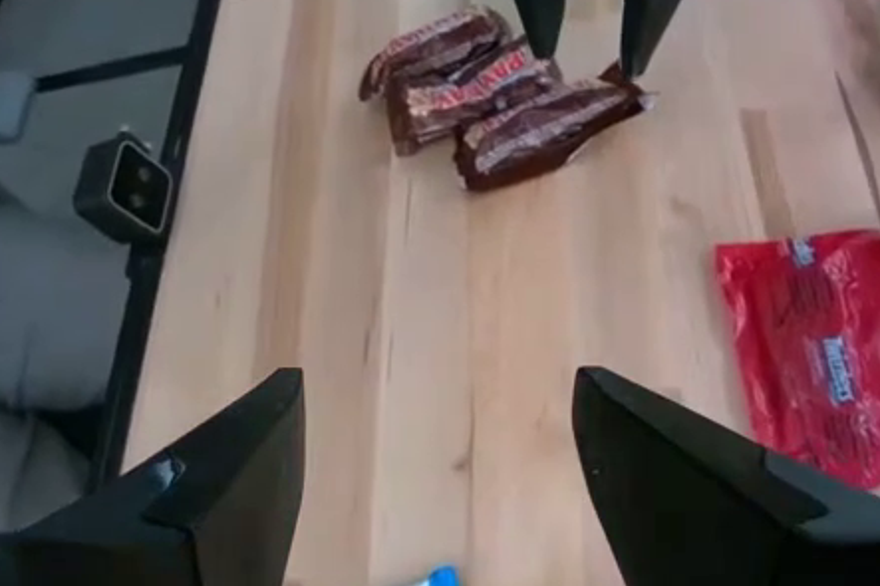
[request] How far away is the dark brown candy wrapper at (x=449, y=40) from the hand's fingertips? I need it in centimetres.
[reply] Around 29.3 centimeters.
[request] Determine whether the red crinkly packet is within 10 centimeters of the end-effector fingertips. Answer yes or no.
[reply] No.
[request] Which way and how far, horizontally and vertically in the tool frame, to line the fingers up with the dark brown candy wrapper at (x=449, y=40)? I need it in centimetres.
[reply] 1.7 centimeters to the right / 6.0 centimeters up.
